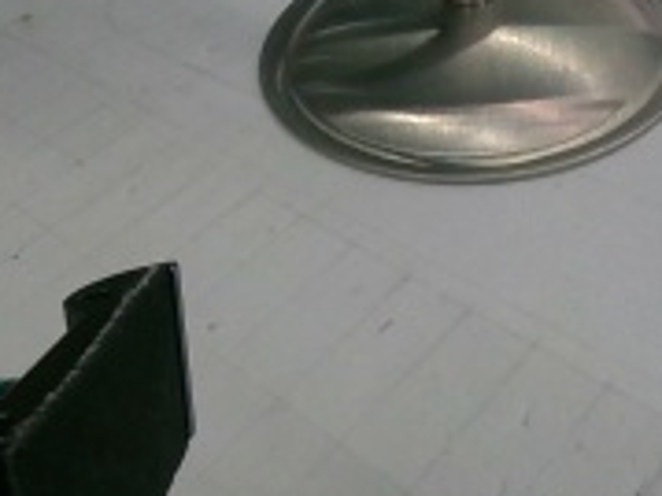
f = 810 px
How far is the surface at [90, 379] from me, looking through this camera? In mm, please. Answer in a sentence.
The camera is separated from the surface at [90, 379] by 77 millimeters.
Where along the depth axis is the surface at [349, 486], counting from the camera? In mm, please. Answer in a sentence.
Seen from the camera, the surface at [349, 486] lies at a depth of 165 millimeters.
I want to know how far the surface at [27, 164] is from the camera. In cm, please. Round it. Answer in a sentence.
The depth of the surface at [27, 164] is 26 centimeters.
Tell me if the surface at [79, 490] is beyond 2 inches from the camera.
yep
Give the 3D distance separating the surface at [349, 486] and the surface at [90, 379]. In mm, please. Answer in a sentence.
From the surface at [349, 486] to the surface at [90, 379] it is 99 millimeters.
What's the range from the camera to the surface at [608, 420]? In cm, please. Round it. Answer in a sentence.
The depth of the surface at [608, 420] is 17 centimeters.
